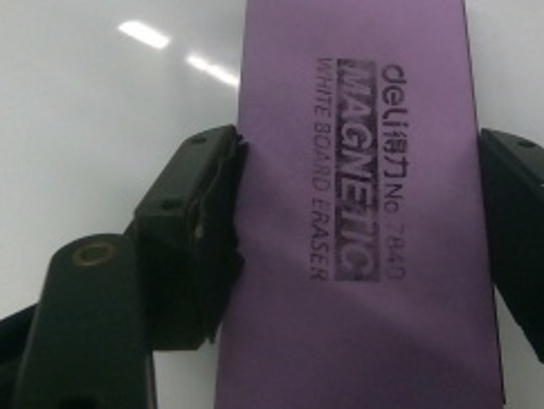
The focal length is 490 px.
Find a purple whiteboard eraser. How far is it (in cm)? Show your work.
Position in the image: (358, 326)
Edge pixels: (243, 177), (477, 177)
Size in the image = 477 - 243 = 234 px
Real size ≈ 4.2 cm
Depth = focal length · real size / size in the image = 490 · 4.2 / 234 = 8.8 cm
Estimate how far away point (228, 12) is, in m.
0.141
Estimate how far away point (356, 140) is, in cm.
9.1
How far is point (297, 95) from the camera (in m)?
0.094
